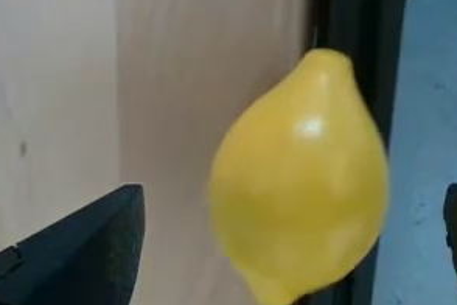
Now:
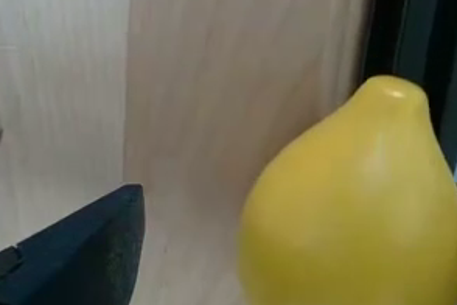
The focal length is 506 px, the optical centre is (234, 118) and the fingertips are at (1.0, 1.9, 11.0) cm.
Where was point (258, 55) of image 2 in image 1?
[222, 65]
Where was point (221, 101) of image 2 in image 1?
[196, 105]
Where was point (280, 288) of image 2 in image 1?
[243, 227]
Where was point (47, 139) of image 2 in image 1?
[60, 151]
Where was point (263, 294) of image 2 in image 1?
[231, 235]
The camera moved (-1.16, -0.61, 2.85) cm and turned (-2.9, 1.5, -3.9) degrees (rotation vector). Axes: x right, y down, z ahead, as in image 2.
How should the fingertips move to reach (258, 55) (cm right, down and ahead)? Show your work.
Match in image 1: (222, 65)
Lens distortion: small
With the camera's turn undone = (222, 65) rotated by (2.9, -1.5, 3.9) degrees = (213, 38)
Parallax in x = 213 − 258 = -45 px
Pixels from centre = 213 − 234 = -21 px
Depth = (focal length × move right − pixels from centre × move ahead) / parallax = (506 × (-1.16) − (-21) × 2.85) / (-45) = (-586.96 − (-59.85)) / (-45) = -527.11 / (-45) = 11.7 cm
Right of the camera = (x − centre x) × depth / focal length = (258 − 234) × 11.7 / 506 = 0.6 cm
Down from the camera = (y − centre y) × depth / focal length = (55 − 118) × 11.7 / 506 = -1.5 cm
From the fingertips = (right, down, depth) − fingertips = (0.6, -1.5, 11.7) − (1.0, 1.9, 11.0) = (-0.4, -3.4, 0.7) cm
Between the fingers? no
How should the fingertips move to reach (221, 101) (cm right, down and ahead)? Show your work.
Match in image 1: (196, 105)
Lens distortion: small
With the camera's turn undone = (196, 105) rotated by (2.9, -1.5, 3.9) degrees = (184, 76)
Parallax in x = 184 − 221 = -37 px
Pixels from centre = 184 − 234 = -50 px
Depth = (focal length × move right − pixels from centre × move ahead) / parallax = (506 × (-1.16) − (-50) × 2.85) / (-37) = (-586.96 − (-142.5)) / (-37) = -444.46 / (-37) = 12.0 cm
Right of the camera = (x − centre x) × depth / focal length = (221 − 234) × 12.0 / 506 = -0.3 cm
Down from the camera = (y − centre y) × depth / focal length = (101 − 118) × 12.0 / 506 = -0.4 cm
From the fingertips = (right, down, depth) − fingertips = (-0.3, -0.4, 12.0) − (1.0, 1.9, 11.0) = (-1.3, -2.3, 1.0) cm
Between the fingers? no
